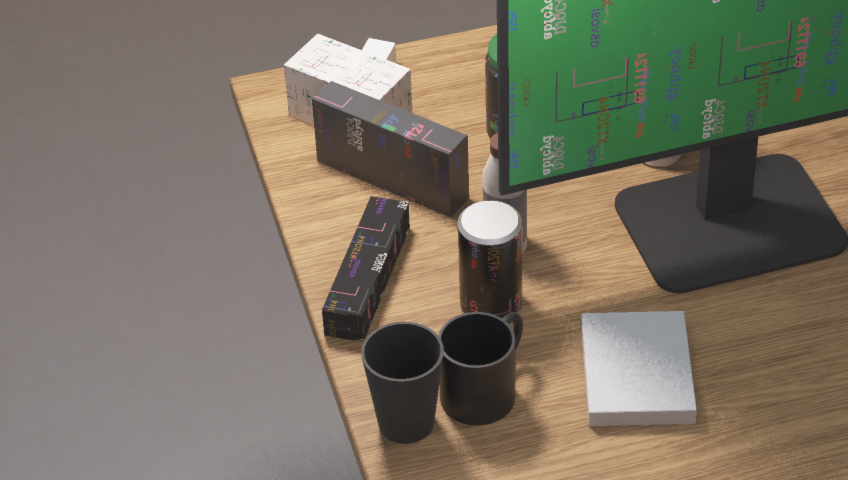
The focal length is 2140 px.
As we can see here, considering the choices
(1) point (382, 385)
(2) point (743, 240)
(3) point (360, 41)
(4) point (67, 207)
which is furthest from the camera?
(3) point (360, 41)

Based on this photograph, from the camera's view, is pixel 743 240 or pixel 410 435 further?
pixel 743 240

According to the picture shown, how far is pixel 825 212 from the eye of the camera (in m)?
2.340

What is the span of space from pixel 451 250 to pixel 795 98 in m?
0.402

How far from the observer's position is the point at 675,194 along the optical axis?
2.369 metres

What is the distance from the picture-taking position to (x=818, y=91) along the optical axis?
7.360 feet

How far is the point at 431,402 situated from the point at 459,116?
50.1 centimetres

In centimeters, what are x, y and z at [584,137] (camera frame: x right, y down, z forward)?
(16.4, -10.5, 218.7)

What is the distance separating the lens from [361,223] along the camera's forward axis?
2307mm

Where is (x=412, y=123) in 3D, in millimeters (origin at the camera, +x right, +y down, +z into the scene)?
(-13, -127, 2343)

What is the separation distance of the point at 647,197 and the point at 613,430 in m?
0.338

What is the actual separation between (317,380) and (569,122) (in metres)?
1.228

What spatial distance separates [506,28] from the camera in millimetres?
2062

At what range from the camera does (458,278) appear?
7.538 feet

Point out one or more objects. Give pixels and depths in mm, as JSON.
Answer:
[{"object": "mug", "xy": [479, 366], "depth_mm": 2087}, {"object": "can", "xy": [490, 258], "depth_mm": 2175}]

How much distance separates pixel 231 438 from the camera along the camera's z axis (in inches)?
126.98

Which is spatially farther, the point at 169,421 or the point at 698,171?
the point at 169,421

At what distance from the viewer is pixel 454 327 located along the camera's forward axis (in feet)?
7.026
